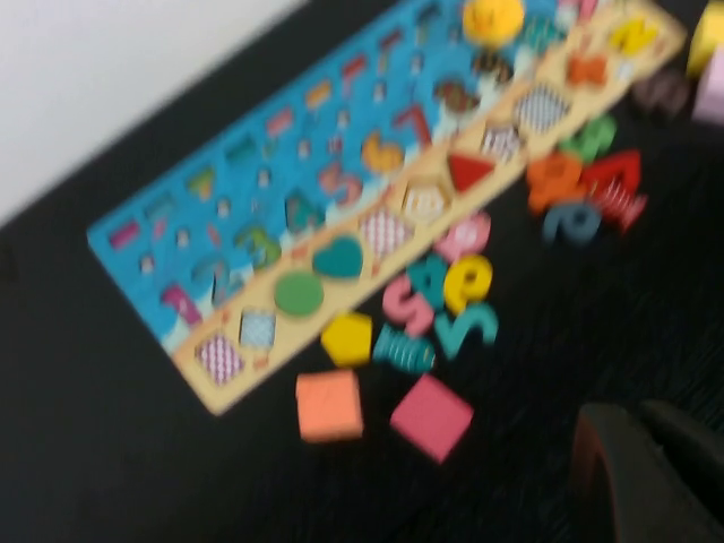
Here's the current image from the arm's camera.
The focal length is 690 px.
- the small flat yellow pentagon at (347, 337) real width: 3.5 centimeters
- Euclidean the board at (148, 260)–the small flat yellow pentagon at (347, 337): 16.6 centimeters
